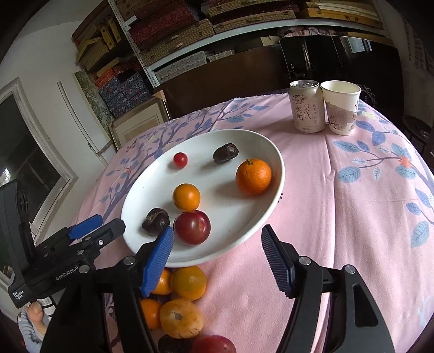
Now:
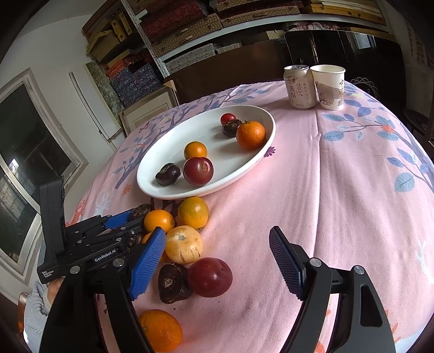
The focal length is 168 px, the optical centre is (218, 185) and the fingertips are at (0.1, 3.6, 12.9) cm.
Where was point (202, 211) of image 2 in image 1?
[198, 283]
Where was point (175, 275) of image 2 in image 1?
[175, 349]
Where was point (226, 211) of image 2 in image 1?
[227, 279]
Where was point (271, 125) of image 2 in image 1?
[279, 165]
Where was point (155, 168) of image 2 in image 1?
[141, 210]
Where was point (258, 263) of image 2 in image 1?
[263, 338]
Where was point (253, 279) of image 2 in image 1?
[258, 351]
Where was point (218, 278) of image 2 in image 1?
out of view
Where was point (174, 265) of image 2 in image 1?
[173, 340]
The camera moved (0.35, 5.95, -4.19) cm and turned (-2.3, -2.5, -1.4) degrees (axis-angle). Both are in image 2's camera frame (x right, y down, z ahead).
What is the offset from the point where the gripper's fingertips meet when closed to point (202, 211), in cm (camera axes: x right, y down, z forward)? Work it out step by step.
In image 1: (198, 283)
Lens distortion: too large to triangulate
Depth ~ 18.5 cm
Right of the camera = (x - centre x) * depth / focal length = (202 - 218) * 18.5 / 168 = -1.8 cm
Down from the camera = (y - centre y) * depth / focal length = (211 - 185) * 18.5 / 168 = 2.9 cm
Offset = (right, down, depth) - fingertips = (-1.8, 2.9, 18.5) - (0.1, 3.6, 12.9) = (-1.9, -0.7, 5.6) cm
Would closing now pinch that exact spot? no
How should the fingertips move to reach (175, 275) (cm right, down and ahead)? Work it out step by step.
In image 1: (175, 349)
Lens distortion: too large to triangulate
Depth ~ 14.3 cm
Right of the camera ~ -4.2 cm
Down from the camera ~ 8.8 cm
Offset = (right, down, depth) - fingertips = (-4.2, 8.8, 14.3) - (0.1, 3.6, 12.9) = (-4.3, 5.2, 1.4) cm
Would closing now pinch that exact spot? no
